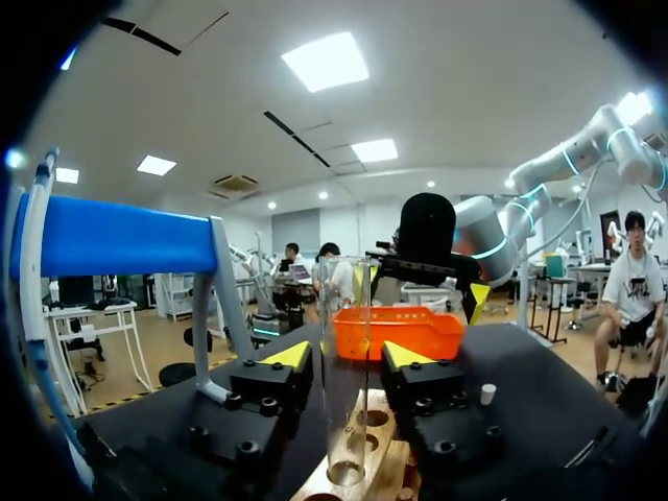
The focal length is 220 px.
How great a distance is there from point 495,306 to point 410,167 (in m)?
3.052

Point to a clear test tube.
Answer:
[347,396]

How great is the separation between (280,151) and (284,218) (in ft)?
10.600

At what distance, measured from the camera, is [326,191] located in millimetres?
4579

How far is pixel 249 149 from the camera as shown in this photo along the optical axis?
8.684 feet

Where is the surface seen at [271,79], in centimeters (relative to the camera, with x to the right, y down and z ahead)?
(-66.4, -165.5, 143.1)

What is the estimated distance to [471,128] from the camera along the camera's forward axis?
7.140 ft

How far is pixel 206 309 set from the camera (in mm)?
263

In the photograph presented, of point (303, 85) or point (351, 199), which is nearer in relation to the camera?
point (303, 85)

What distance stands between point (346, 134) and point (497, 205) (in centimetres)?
429.4

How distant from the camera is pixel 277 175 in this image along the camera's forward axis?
371.8cm

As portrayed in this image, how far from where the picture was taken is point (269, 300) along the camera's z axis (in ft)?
9.307

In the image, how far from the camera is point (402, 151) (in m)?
3.040

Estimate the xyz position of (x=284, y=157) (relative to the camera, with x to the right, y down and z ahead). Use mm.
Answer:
(-921, -1592, 3033)

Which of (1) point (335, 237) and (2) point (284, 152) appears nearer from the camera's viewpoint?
(2) point (284, 152)

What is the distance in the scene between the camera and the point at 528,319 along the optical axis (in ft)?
7.885

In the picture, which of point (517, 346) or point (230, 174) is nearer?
point (517, 346)

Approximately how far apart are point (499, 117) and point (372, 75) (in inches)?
65.41
